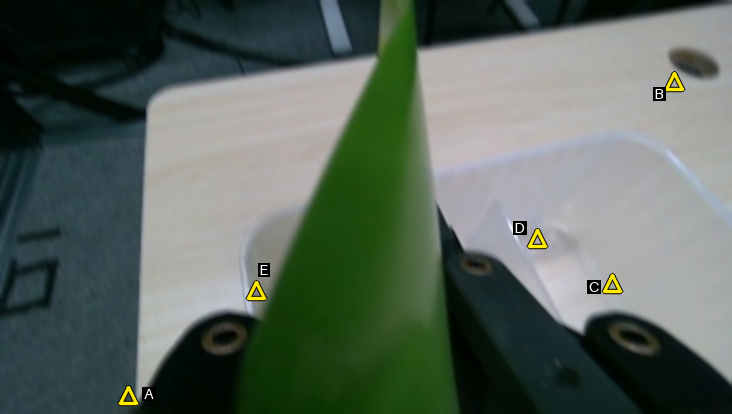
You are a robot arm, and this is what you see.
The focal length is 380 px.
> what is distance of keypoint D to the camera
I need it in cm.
27.5 cm.
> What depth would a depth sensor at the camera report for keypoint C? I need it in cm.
25.3 cm.
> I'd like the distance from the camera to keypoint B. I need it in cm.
37.2 cm.
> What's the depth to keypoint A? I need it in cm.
75.6 cm.
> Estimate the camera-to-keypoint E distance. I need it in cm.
17.0 cm.
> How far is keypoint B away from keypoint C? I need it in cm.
25.7 cm.
